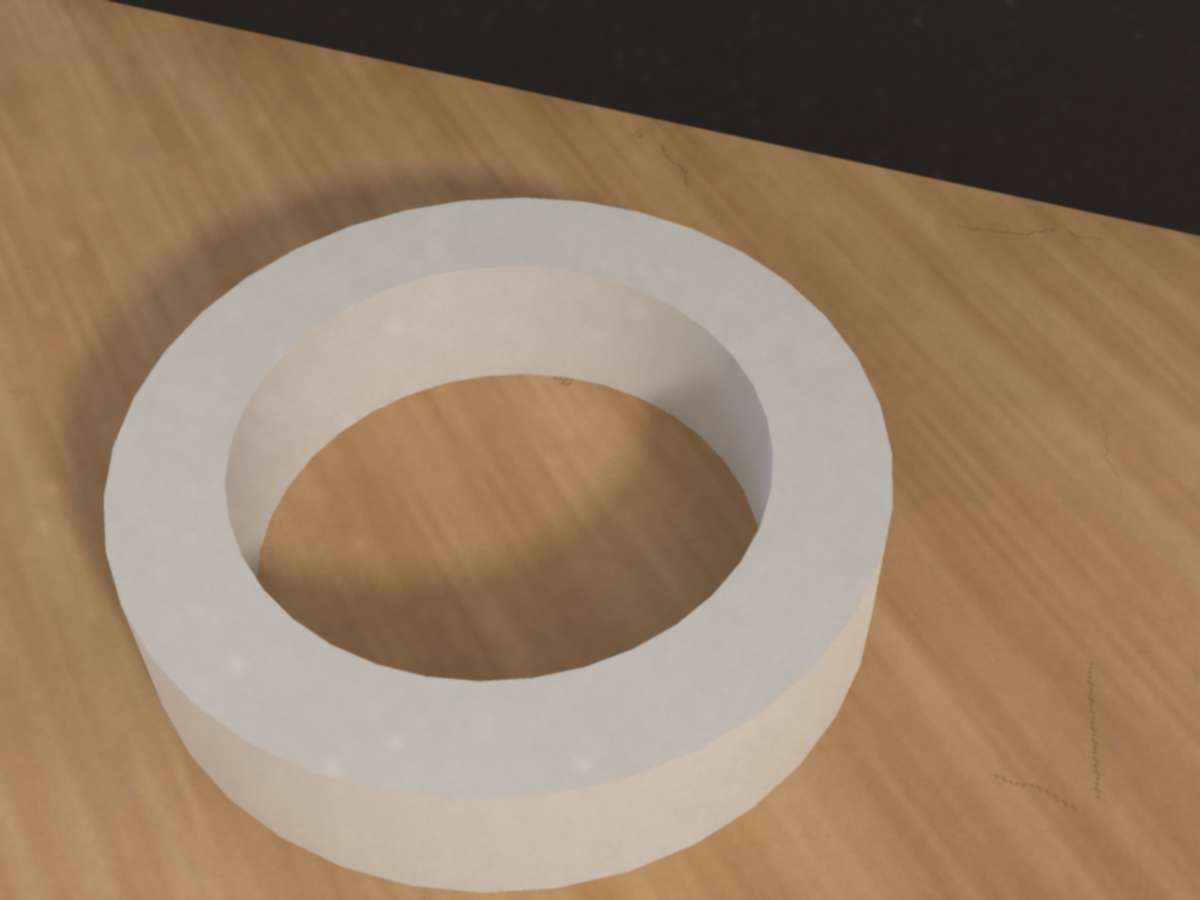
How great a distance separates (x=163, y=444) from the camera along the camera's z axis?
224mm

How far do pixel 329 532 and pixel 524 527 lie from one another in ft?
0.098

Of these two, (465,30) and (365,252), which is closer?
(365,252)

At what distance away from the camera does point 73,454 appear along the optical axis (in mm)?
255

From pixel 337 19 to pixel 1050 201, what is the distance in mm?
144

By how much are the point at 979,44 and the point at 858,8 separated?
2.2 cm

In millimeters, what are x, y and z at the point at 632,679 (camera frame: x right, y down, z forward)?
(4, 28, 197)

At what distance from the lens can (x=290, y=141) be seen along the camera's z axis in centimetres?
30.7

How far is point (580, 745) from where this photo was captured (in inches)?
7.52

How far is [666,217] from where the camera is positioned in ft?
0.954

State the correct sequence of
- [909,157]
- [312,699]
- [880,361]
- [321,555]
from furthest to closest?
[909,157] → [880,361] → [321,555] → [312,699]

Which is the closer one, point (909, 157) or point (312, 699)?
point (312, 699)

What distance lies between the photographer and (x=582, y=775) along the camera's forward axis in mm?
188

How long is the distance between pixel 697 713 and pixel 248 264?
0.440ft

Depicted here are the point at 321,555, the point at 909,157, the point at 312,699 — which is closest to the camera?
the point at 312,699

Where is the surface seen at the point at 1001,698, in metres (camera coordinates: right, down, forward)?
(0.056, 0.035, 0.222)

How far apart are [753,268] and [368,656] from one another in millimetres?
83

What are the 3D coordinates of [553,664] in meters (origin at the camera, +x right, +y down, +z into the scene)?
(-0.007, 0.031, 0.227)

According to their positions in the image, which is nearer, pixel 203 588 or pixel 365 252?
pixel 203 588

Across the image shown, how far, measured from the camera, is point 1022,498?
0.807 feet

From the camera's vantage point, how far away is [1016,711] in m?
0.221

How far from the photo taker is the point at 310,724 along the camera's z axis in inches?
7.62

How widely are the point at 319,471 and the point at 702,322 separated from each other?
0.065 meters
